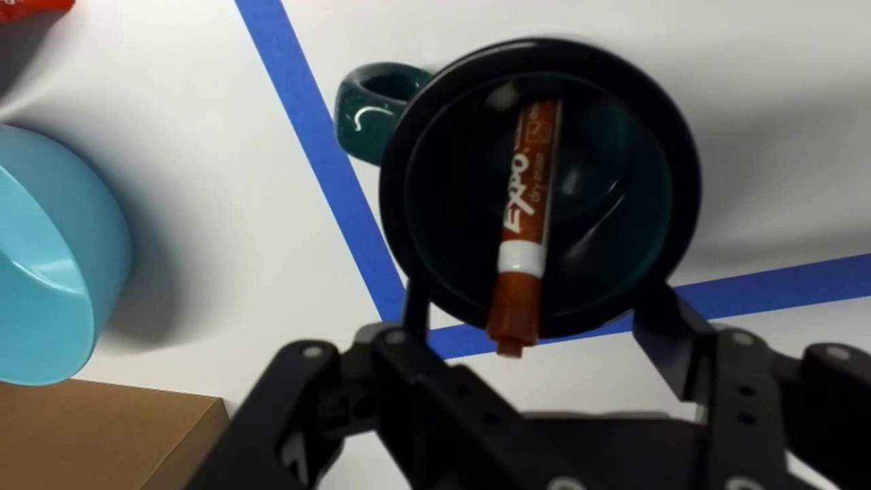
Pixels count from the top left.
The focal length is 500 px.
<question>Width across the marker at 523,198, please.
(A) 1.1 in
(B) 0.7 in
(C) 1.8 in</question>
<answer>(B) 0.7 in</answer>
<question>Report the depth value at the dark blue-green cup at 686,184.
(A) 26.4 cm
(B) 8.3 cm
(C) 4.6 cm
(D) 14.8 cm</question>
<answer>(D) 14.8 cm</answer>
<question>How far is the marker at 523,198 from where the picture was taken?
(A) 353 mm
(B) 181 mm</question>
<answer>(B) 181 mm</answer>
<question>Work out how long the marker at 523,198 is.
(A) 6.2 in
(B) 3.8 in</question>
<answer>(B) 3.8 in</answer>
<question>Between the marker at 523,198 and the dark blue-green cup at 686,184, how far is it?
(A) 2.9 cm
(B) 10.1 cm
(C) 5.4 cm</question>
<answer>(C) 5.4 cm</answer>
